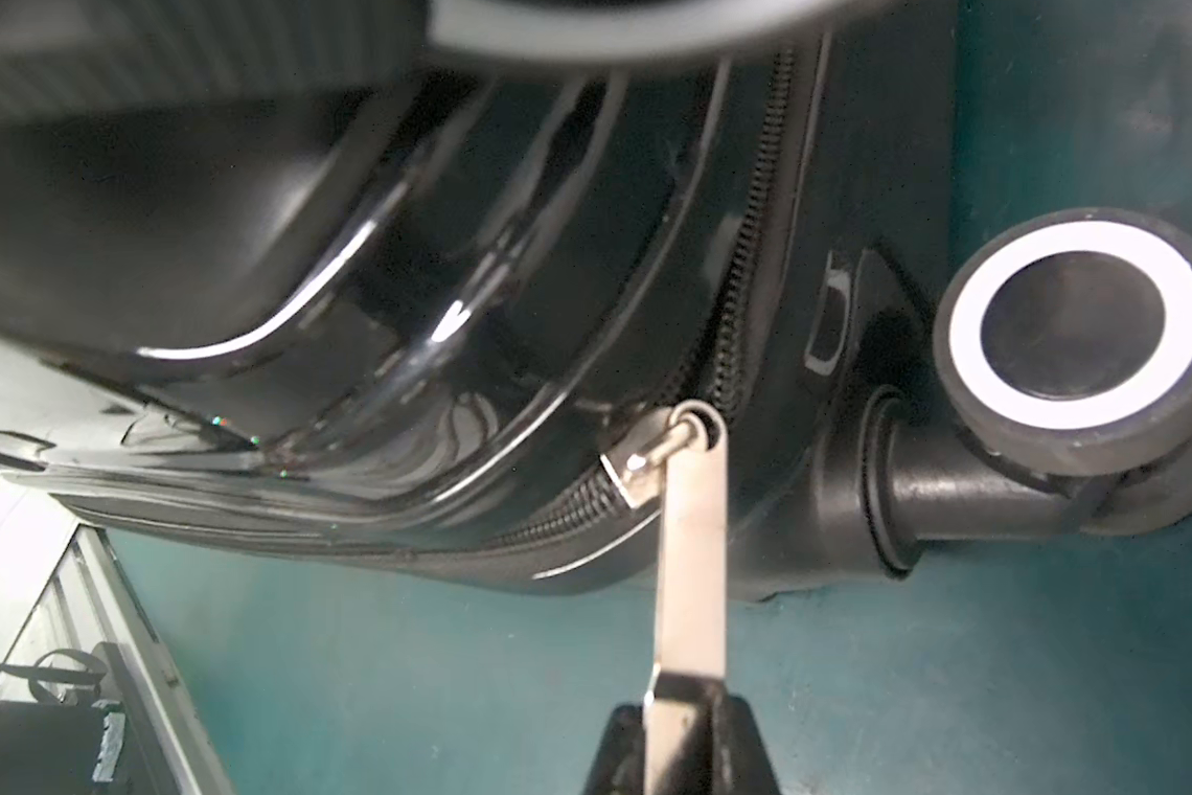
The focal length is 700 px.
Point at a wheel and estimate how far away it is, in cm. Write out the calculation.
Position in the image: (1087, 365)
Edge pixels: (1073, 210), (1093, 475)
Size in the image = √((1093 − 1073)² + (475 − 210)²) = 266 px
True size ≈ 4.6 cm
Distance from the camera = focal length × true size / size in the image = 700 × 4.6 / 266 = 12.1 cm
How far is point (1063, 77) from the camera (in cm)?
22.5
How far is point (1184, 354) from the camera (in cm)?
11.5
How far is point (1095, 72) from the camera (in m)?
0.219
